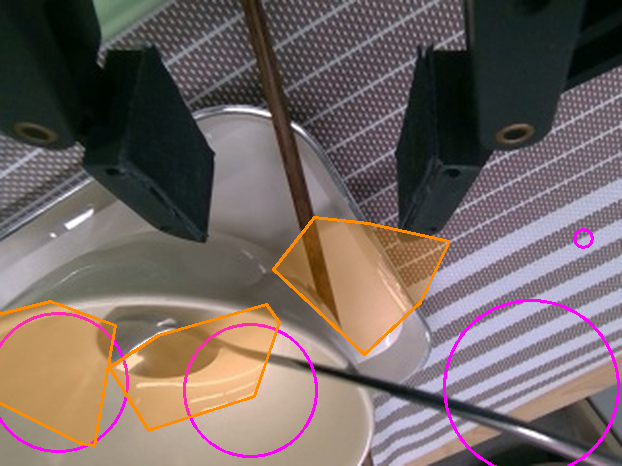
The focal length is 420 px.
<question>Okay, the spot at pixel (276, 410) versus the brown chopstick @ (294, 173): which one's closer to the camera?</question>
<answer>The brown chopstick @ (294, 173)</answer>
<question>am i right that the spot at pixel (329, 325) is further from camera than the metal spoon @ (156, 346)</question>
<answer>No</answer>
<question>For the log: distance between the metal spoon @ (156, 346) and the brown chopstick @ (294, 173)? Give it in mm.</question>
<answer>About 97mm</answer>
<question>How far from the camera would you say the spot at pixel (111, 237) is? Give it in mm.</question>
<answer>About 161mm</answer>
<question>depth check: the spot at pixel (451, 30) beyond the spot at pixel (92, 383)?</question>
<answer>No</answer>
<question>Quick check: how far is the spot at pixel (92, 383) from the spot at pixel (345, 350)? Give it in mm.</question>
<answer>About 111mm</answer>
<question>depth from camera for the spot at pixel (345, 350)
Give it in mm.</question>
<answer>About 116mm</answer>
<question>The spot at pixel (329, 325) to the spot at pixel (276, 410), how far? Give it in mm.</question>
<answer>About 67mm</answer>
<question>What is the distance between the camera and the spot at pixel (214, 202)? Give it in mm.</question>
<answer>About 157mm</answer>
